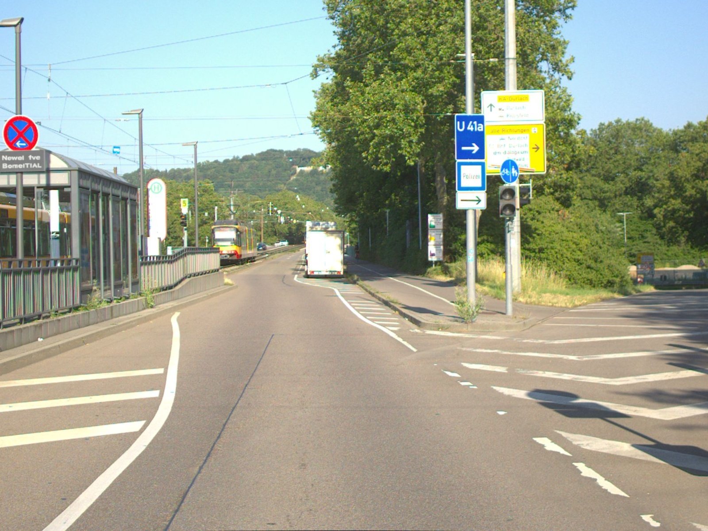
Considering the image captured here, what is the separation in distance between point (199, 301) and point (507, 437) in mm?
32500

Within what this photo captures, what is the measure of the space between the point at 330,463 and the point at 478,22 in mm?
50705

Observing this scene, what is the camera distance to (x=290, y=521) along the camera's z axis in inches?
363

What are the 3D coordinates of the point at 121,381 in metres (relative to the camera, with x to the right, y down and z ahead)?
(-2.96, 1.46, 19.22)

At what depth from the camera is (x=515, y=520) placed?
919 centimetres

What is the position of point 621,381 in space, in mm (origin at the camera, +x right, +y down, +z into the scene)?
(3446, 1485, 19622)

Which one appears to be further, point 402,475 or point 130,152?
point 130,152

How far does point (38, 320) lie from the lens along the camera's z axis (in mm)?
22567

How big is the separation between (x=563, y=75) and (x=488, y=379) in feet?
152

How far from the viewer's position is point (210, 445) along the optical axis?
12895mm

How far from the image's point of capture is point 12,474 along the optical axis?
11.1 meters

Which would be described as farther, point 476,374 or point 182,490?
point 476,374

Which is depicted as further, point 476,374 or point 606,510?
point 476,374

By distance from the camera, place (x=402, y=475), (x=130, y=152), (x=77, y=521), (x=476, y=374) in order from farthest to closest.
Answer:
(x=130, y=152) → (x=476, y=374) → (x=402, y=475) → (x=77, y=521)

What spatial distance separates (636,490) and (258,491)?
8.47 ft

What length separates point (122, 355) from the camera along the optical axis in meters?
23.9

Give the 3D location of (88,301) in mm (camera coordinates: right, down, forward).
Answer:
(-4731, 635, 26896)

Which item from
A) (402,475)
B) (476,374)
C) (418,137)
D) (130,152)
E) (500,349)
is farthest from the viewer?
(130,152)

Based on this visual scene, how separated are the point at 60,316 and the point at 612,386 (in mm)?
9576

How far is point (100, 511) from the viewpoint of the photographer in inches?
374

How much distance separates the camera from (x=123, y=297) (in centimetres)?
3161

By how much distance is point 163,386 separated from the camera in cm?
1864

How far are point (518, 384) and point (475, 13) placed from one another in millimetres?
47928
